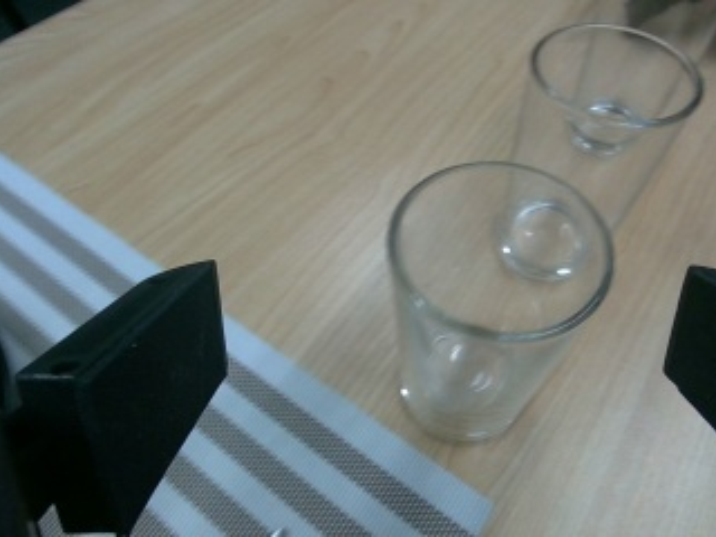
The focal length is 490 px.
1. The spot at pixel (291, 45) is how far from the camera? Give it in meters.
It's about 0.39 m away.
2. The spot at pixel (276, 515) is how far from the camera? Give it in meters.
It's about 0.20 m away.
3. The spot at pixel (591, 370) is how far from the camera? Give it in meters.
It's about 0.22 m away.
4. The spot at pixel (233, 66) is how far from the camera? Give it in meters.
It's about 0.38 m away.
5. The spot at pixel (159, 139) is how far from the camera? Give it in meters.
It's about 0.34 m away.
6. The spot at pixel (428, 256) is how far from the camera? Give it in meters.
It's about 0.17 m away.
